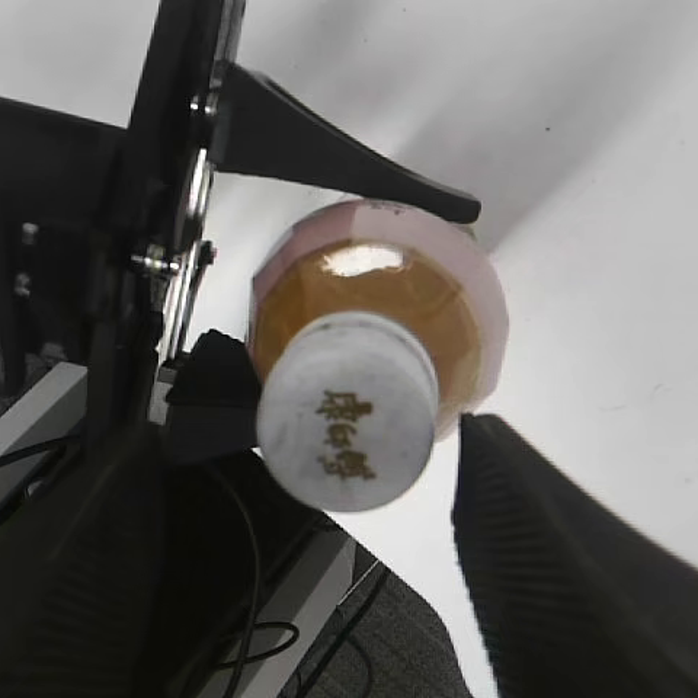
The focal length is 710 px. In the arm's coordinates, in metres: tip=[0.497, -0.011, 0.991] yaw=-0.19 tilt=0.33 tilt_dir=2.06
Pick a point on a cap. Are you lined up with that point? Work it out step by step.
Cap: at (349, 413)
Where the gripper would land: (309, 471)
Error right in the image: about 0.009 m
Error up in the image: about 0.015 m
Image right, in the arm's axes = (cos(yaw), sin(yaw)) = (cos(-0.19), sin(-0.19)) = (0.982, -0.189)
Image up, in the arm's axes = (-sin(yaw), cos(yaw)) = (0.189, 0.982)
Move = error right * image right + error up * image up = 0.009 * (0.982, -0.189) + 0.015 * (0.189, 0.982) = (0.012, 0.013) m
Target = tip + move = (0.497, -0.011) + (0.012, 0.013) = (0.509, 0.002) m
Length of the move = sqrt(0.012^2 + 0.013^2) = 0.018 m
Lined up (within 0.02 m)? 0.018 < 0.02, so yes
